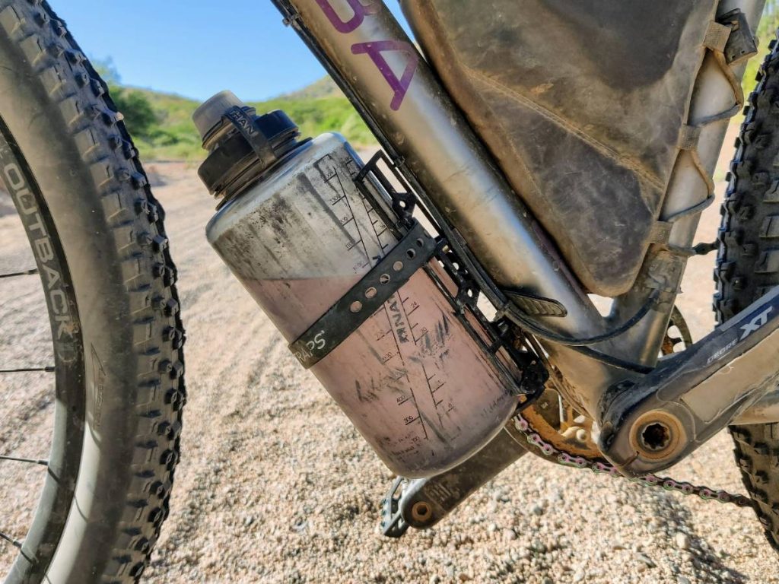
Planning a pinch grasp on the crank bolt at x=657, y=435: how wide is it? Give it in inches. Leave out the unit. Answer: 1.1
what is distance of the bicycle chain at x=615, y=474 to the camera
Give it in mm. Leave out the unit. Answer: 457
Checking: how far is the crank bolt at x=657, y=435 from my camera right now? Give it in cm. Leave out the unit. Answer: 37.8
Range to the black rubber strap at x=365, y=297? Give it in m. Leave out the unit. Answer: 0.346
